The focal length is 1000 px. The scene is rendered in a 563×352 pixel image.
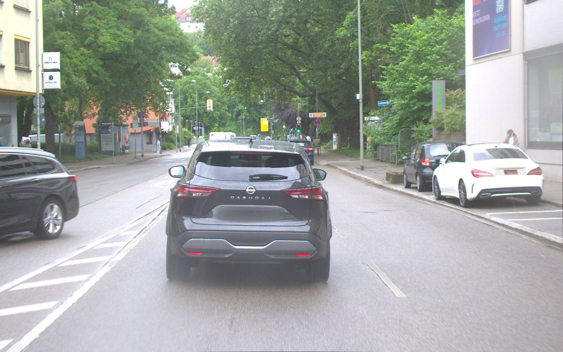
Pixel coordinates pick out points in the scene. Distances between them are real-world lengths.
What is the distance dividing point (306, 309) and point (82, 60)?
52114mm

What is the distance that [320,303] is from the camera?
34.3 ft

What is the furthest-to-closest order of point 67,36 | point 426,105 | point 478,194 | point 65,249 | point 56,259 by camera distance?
point 67,36
point 426,105
point 478,194
point 65,249
point 56,259

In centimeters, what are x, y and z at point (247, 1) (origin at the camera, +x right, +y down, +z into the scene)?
(-231, -1197, 7098)

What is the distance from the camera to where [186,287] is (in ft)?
33.3

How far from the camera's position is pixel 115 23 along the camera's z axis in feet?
203

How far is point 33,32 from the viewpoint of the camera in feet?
158

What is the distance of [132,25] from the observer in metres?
61.5

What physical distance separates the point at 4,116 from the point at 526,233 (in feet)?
111

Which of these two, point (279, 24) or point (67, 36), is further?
point (279, 24)

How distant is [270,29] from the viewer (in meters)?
71.5

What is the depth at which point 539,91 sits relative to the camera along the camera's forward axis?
3199 cm

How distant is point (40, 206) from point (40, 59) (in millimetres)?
35364

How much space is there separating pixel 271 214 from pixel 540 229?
29.9 ft

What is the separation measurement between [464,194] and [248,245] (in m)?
13.9

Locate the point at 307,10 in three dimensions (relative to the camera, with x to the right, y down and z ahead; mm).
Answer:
(1934, -11222, 70162)

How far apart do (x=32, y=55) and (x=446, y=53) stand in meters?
20.2

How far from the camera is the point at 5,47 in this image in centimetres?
4511

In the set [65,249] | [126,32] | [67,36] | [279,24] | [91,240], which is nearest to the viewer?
[65,249]

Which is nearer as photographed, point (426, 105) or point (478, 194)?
point (478, 194)

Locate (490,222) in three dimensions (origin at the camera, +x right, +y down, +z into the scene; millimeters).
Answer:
(4186, 985, 19941)

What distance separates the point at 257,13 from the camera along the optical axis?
75.8 meters

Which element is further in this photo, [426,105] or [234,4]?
[234,4]
